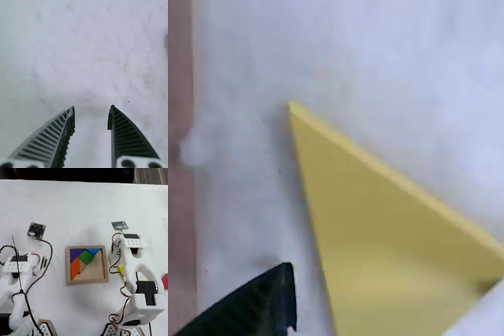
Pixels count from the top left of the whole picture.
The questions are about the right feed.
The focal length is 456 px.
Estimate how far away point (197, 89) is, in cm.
9.9
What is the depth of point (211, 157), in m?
0.110
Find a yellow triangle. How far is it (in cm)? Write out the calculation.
Position in the image: (388, 258)
Endpoints: (320, 258), (476, 224)
Size in pixels = sqrt((476 - 320)^2 + (258 - 224)^2) = 160 px
Physical size ≈ 4.0 cm
Distance from the camera = focal length * physical size / size in pixels = 456 * 4.0 / 160 = 11.4 cm
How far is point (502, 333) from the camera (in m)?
0.132
